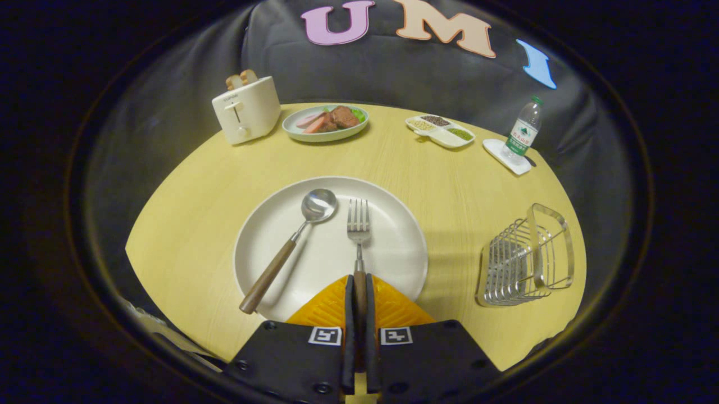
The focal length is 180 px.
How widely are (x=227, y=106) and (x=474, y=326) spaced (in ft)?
2.063

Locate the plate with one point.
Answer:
(393,247)

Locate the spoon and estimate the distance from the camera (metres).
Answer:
(292, 247), 0.184 metres

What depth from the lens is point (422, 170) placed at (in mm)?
314

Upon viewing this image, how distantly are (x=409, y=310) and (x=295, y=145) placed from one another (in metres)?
0.400

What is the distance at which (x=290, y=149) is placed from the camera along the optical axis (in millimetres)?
356

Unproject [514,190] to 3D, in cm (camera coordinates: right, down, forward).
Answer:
(31.4, -4.5, 28.7)

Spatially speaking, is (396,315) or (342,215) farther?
(342,215)

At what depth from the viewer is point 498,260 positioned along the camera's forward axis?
0.519 ft

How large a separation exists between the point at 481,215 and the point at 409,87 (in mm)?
562

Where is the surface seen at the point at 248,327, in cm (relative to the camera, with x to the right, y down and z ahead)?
(-13.8, 16.4, 14.1)

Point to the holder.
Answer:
[525, 258]

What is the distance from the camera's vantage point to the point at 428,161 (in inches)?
13.05

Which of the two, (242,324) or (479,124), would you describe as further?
(479,124)

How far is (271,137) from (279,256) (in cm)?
38.5

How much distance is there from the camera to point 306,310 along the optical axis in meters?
0.087

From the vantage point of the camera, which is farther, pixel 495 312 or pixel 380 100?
pixel 380 100

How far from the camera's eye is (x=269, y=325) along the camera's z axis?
6.1cm

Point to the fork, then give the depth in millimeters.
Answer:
[358, 224], 214 millimeters

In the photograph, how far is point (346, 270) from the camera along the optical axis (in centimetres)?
19.3

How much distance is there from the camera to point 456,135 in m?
0.394
